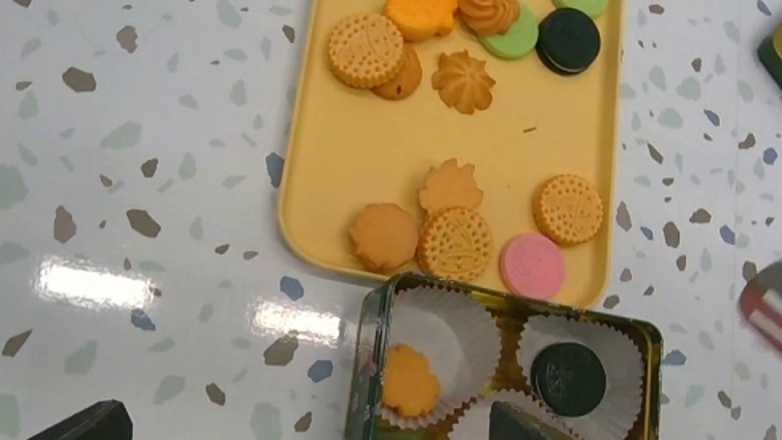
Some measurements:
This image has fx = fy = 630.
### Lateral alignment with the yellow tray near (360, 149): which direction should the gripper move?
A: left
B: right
B

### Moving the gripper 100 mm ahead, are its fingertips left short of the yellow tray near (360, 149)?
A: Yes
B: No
A

